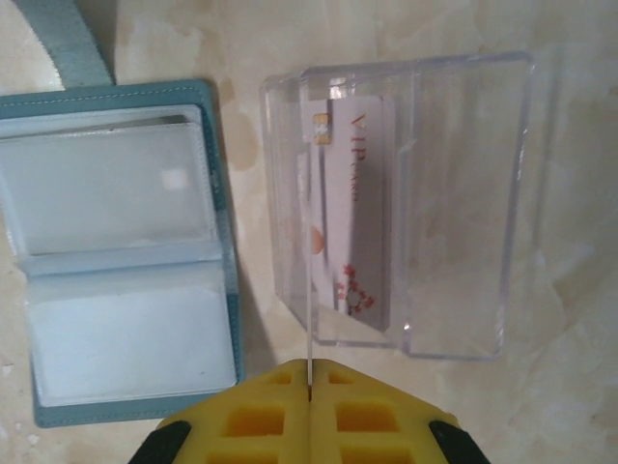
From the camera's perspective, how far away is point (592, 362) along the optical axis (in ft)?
0.698

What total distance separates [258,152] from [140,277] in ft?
0.267

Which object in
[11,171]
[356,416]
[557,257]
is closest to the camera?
[356,416]

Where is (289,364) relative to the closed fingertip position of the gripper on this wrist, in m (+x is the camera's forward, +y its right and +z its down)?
(-0.007, -0.005, -0.006)

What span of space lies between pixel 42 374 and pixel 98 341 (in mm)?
31

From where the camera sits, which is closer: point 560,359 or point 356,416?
point 356,416

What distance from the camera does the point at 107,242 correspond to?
0.173 metres

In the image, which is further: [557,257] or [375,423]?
[557,257]

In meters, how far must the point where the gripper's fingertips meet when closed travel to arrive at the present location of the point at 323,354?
0.117

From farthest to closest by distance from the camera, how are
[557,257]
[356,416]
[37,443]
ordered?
[37,443] → [557,257] → [356,416]

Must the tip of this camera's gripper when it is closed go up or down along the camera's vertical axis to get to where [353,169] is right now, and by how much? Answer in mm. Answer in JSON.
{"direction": "up", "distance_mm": 59}

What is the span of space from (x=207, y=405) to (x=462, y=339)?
173 millimetres

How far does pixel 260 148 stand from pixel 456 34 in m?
0.098

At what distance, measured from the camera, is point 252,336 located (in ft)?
0.664

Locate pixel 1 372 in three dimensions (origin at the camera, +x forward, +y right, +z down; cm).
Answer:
(20.5, -16.7, 7.4)

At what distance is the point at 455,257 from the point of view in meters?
0.191

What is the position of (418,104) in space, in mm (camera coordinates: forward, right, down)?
(165, 48, -57)

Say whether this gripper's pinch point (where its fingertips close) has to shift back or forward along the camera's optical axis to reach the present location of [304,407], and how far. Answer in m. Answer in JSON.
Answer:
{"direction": "back", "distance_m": 0.025}

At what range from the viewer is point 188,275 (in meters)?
0.178

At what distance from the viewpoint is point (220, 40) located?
0.523ft

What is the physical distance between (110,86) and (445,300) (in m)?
0.188

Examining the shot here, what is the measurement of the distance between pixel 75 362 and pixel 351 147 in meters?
0.162

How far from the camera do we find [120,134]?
16.1 centimetres

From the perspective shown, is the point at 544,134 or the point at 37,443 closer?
the point at 544,134

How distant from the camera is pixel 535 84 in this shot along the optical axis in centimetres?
16.8

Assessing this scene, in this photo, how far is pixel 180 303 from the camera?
18.0 cm

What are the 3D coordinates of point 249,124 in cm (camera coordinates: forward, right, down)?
(17.0, -2.7, -5.0)
